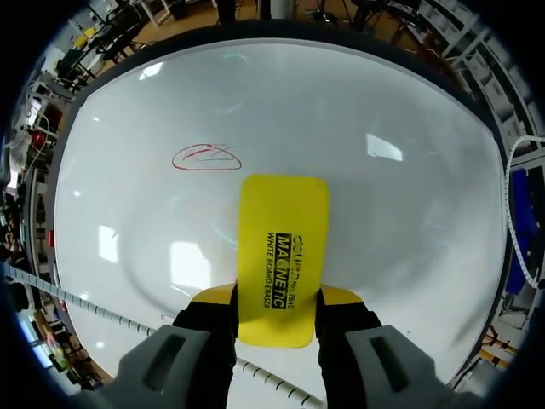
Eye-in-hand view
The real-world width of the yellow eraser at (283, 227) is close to 4 cm.
